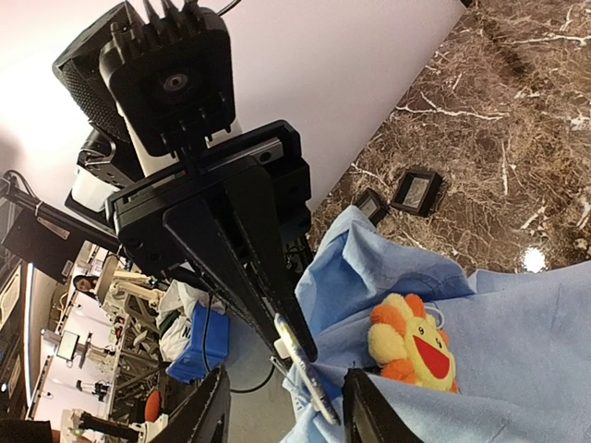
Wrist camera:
Operator: What's the depth to point [263, 248]?
Robot: Roughly 12 cm
Operator: What's the depth to point [84, 332]?
Robot: Roughly 301 cm
Operator: What's the depth to point [164, 88]?
Robot: Roughly 8 cm
Operator: What's the depth to point [225, 151]?
Robot: Roughly 15 cm
Operator: What's the depth to point [57, 364]?
Robot: Roughly 264 cm
Operator: What's the depth to point [46, 267]?
Robot: Roughly 73 cm
Operator: Give the depth of point [234, 381] relative to the camera.
Robot: Roughly 70 cm
